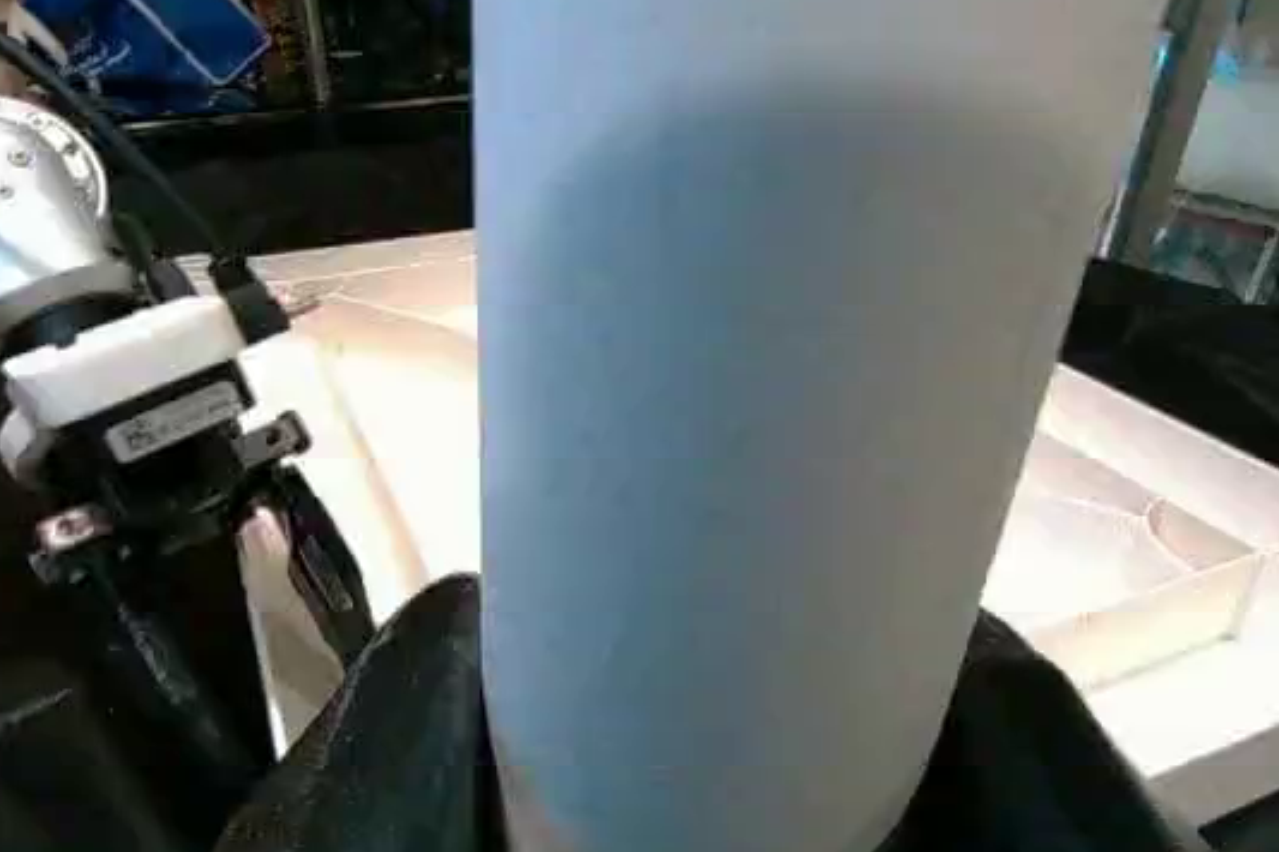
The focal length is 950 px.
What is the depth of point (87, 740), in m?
0.284
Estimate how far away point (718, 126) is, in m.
0.050
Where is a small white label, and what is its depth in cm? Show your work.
Position in the image: (209, 404)
Opposite edges: (111, 448), (237, 394)
Size in the image = sqrt((237 - 111)^2 + (448 - 394)^2) = 137 px
Physical size: about 3.9 cm
Depth = focal length * physical size / size in the image = 950 * 3.9 / 137 = 27.0 cm
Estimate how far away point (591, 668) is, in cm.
6.9
